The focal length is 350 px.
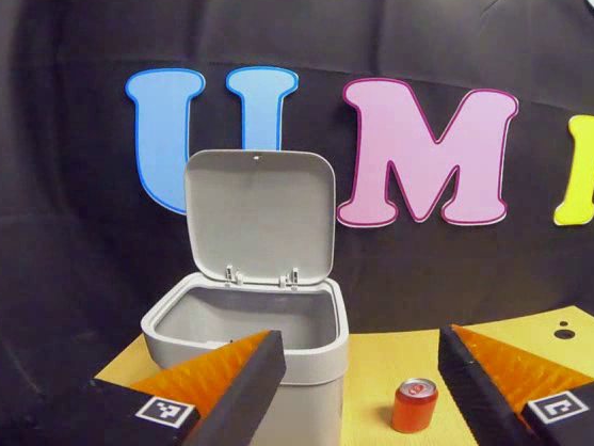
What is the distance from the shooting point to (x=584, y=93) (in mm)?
526

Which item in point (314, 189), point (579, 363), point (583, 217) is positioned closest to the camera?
point (314, 189)

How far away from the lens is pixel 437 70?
54.4 cm

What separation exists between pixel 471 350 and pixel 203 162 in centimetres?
39.7

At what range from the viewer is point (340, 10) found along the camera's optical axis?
0.520 meters

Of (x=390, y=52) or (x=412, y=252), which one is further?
(x=412, y=252)

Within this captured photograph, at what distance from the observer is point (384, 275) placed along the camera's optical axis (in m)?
0.701

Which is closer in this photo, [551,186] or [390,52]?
[390,52]

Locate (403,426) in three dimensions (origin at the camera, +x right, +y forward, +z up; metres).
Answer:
(0.141, 0.427, -0.370)

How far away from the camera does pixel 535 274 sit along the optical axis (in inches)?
27.32

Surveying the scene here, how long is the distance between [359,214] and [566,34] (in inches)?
27.40

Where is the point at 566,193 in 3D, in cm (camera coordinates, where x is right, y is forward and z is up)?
(62.3, 61.2, 5.5)

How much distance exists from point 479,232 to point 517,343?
0.343 meters

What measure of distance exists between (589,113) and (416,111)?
46.4 centimetres

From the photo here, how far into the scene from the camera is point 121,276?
2.398ft

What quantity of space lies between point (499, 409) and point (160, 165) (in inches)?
26.03

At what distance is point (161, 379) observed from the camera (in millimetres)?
108

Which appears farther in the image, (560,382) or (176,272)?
(176,272)

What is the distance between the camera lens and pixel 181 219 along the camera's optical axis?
66.5cm

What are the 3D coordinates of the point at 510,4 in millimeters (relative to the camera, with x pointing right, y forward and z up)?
(443, 480, 526)

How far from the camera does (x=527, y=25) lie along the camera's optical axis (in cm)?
49.2

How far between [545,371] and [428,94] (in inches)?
23.76

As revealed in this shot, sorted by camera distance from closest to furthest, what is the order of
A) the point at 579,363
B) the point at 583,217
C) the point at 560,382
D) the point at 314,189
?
1. the point at 560,382
2. the point at 314,189
3. the point at 579,363
4. the point at 583,217
